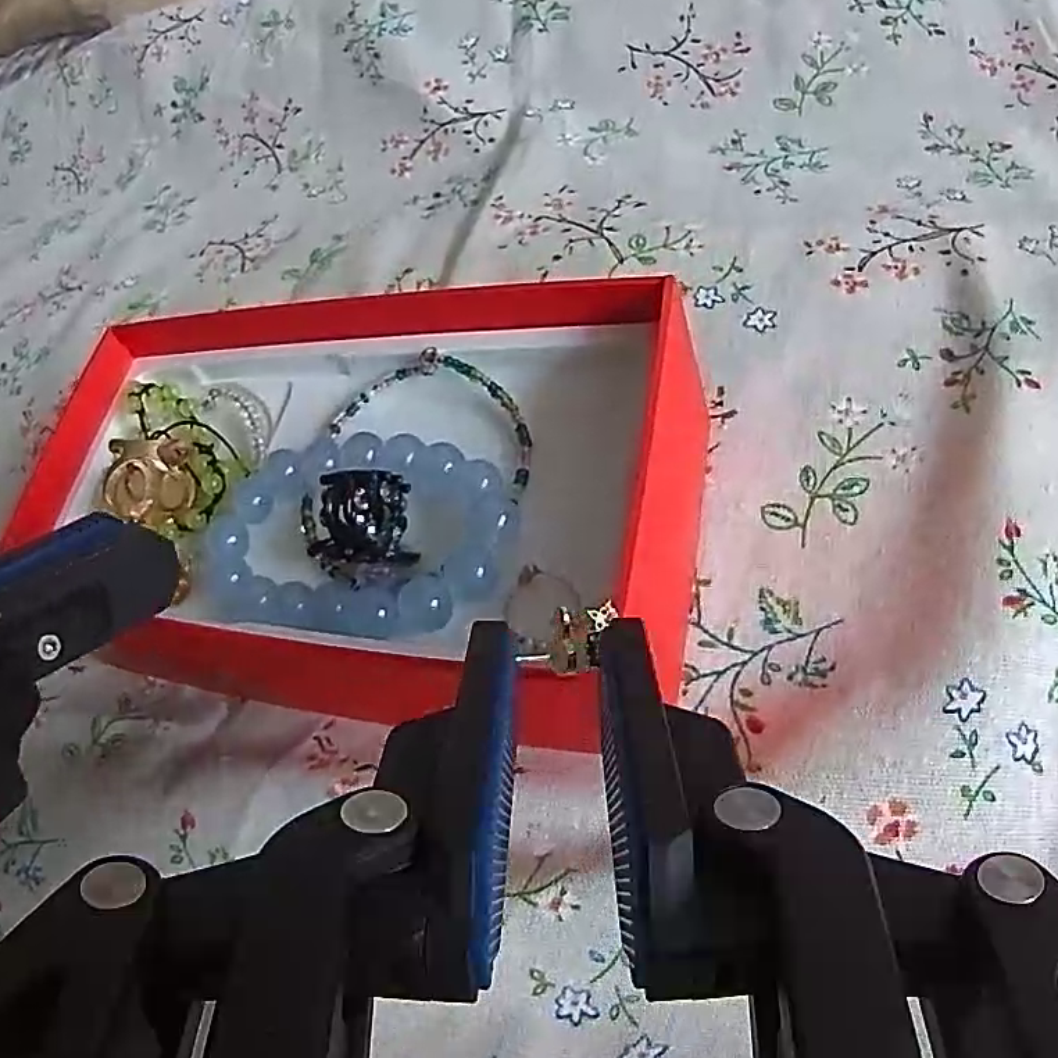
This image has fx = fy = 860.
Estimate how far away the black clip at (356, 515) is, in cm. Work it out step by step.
Real size ≈ 2.1 cm
Opposite edges: (352, 468), (362, 566)
Apparent size = sqrt((362 - 352)^2 + (566 - 468)^2) = 99 px
Depth = focal length * real size / apparent size = 860 * 2.1 / 99 = 18.2 cm
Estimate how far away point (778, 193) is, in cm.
28.8
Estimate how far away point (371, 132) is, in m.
0.379
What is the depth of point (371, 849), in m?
0.073
